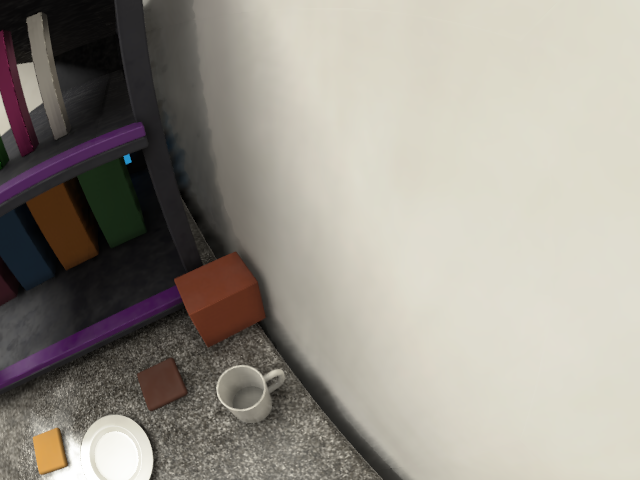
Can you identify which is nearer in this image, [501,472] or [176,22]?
[501,472]

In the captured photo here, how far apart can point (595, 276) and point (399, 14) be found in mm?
152

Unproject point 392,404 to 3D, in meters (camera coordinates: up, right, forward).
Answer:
(-0.187, 0.082, 0.294)

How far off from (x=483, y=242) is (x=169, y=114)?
96.0 cm

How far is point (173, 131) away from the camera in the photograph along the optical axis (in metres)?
0.832

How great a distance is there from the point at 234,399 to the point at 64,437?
0.396m

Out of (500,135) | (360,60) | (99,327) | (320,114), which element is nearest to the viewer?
(500,135)

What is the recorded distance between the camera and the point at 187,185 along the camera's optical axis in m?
0.949

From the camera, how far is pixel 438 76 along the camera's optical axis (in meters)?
0.116

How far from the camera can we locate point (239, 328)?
1.861 ft

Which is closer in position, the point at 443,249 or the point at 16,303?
the point at 443,249

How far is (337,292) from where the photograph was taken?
295 millimetres

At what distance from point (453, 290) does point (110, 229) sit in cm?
81.1

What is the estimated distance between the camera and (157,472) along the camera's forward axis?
0.339 metres

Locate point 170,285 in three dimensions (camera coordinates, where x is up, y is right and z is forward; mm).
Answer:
(-102, -335, 600)

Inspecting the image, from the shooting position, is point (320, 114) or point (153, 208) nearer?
point (320, 114)

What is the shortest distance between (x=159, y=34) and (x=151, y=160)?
0.502 meters

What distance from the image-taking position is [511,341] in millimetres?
136

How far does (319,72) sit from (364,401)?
38.8cm

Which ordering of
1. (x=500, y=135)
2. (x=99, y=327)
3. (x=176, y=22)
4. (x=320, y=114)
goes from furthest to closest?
(x=99, y=327)
(x=176, y=22)
(x=320, y=114)
(x=500, y=135)

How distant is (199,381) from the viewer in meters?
0.485

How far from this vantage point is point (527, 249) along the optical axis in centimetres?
11.3

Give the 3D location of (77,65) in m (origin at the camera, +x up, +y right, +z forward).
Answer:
(1.477, -2.052, 1.589)
